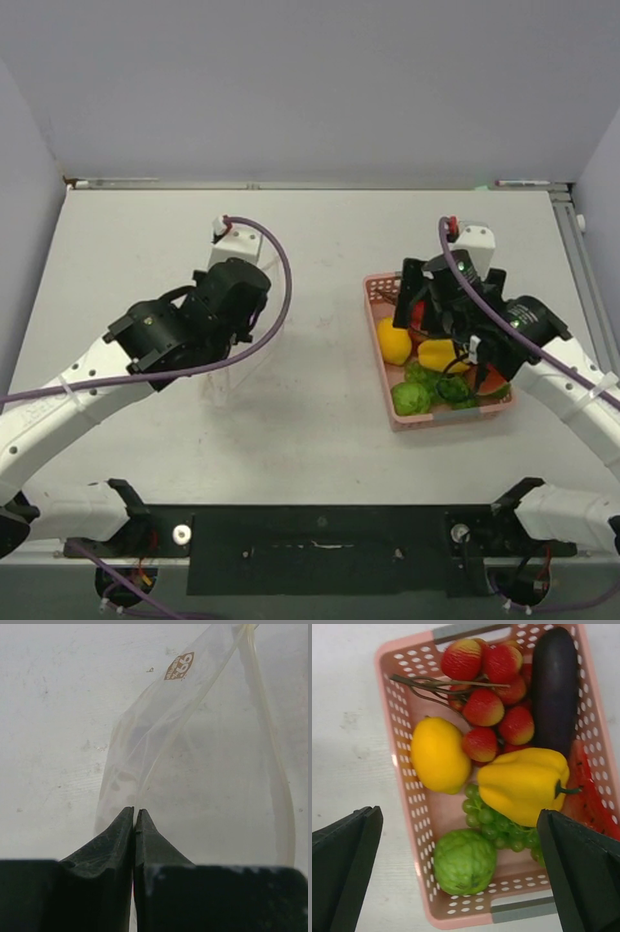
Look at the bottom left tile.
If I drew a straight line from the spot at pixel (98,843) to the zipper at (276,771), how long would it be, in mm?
about 339 millimeters
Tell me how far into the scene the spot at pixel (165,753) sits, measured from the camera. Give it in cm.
about 39.0 centimeters
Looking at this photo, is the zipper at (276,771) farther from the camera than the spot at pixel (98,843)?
yes
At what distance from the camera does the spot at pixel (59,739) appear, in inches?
about 16.1 inches
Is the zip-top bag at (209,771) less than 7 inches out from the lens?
no
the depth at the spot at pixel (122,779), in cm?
about 39.2 centimeters
